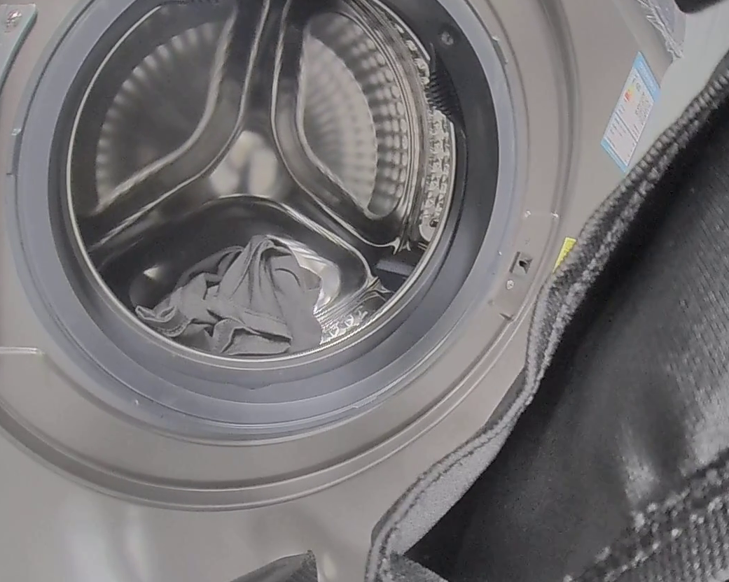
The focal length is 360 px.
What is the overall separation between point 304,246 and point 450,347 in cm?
30.6

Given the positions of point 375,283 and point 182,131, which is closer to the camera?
point 182,131

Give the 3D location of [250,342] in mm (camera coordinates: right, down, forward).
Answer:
(-114, 48, 368)

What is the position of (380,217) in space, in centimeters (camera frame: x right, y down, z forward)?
(2.3, -11.9, 60.4)

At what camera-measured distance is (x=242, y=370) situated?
0.32m

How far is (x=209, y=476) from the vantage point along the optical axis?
0.839ft

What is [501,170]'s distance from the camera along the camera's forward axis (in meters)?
0.27

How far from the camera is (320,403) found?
28.3cm

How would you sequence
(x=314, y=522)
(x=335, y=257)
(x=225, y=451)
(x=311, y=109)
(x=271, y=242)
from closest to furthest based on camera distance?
(x=225, y=451)
(x=314, y=522)
(x=271, y=242)
(x=311, y=109)
(x=335, y=257)

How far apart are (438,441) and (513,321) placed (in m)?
0.15

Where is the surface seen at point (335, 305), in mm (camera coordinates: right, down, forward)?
(-47, 22, 603)

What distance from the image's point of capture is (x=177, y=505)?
9.52 inches

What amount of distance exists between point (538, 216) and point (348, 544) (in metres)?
0.40

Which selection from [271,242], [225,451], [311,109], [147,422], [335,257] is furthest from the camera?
[335,257]

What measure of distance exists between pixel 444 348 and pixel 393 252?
318 millimetres

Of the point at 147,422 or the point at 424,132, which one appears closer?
the point at 147,422

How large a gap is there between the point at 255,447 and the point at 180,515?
8.2 centimetres

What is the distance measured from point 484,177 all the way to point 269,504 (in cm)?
32.7

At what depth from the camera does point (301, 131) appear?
0.48m

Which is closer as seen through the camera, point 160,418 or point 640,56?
point 160,418

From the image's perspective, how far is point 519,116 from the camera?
10.43 inches

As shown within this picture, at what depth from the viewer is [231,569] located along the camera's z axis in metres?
0.28

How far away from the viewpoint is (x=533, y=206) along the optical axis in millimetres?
307
